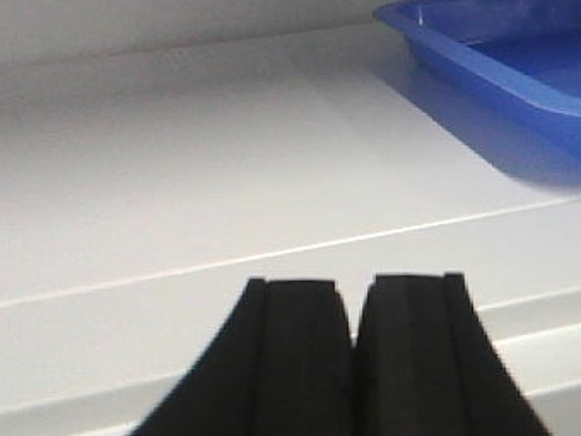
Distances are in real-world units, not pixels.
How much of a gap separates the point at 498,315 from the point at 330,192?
0.331 feet

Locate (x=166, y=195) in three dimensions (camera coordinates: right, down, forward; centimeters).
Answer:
(-4.8, -0.9, 33.7)

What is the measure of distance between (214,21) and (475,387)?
1.740ft

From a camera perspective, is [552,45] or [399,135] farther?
[552,45]

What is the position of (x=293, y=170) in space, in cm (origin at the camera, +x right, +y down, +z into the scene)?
(0.1, -1.9, 34.4)

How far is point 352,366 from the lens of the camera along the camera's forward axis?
0.329 feet

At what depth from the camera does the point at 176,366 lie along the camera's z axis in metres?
0.232

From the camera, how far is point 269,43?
0.581 meters

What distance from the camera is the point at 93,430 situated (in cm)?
21.7

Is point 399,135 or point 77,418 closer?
point 77,418

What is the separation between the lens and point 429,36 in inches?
15.65

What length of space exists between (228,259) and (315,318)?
175mm

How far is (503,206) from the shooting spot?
0.288 meters

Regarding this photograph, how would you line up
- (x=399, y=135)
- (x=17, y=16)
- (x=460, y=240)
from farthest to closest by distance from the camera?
(x=17, y=16)
(x=399, y=135)
(x=460, y=240)

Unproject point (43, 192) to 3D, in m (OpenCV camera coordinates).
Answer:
(-0.101, -0.011, 0.357)

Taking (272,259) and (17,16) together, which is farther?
(17,16)

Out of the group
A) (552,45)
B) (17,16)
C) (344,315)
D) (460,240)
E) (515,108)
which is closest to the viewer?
(344,315)

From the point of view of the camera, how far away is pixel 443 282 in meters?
0.112

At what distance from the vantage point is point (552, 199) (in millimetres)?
289

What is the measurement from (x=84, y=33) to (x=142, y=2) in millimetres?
44

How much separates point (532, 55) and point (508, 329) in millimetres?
275

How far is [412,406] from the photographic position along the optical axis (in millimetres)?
89

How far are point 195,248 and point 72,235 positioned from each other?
5.2 cm
